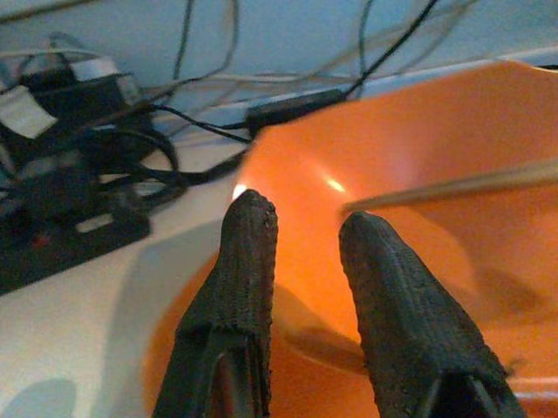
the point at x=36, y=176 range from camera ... 24.6 centimeters
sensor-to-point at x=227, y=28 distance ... 45.0 centimeters
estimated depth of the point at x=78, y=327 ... 21.7 centimeters
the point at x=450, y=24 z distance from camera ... 42.9 centimeters
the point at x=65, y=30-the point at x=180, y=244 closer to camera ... the point at x=180, y=244
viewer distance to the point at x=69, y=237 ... 27.0 centimeters
